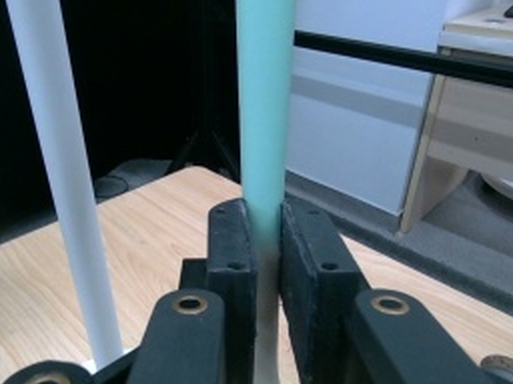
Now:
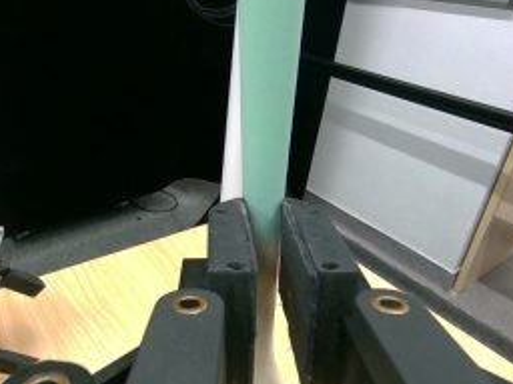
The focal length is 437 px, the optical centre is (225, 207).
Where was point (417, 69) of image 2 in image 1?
[339, 22]
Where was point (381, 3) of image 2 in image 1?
out of view
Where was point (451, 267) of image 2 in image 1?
[395, 209]
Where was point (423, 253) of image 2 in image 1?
[368, 200]
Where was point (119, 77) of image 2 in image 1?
hidden
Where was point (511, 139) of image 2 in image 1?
[432, 79]
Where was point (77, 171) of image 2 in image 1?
[16, 164]
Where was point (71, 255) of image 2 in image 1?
hidden
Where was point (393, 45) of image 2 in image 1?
[314, 1]
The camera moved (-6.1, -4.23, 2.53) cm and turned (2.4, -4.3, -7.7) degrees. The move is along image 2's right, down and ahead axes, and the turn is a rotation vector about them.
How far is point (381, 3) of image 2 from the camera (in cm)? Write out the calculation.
Same point in image 1: out of view, so can't triangulate
Depth by eye ~ 146.7 cm
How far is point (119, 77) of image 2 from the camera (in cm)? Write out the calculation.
Same point in image 1: hidden, so can't triangulate
Depth by eye ~ 145.7 cm
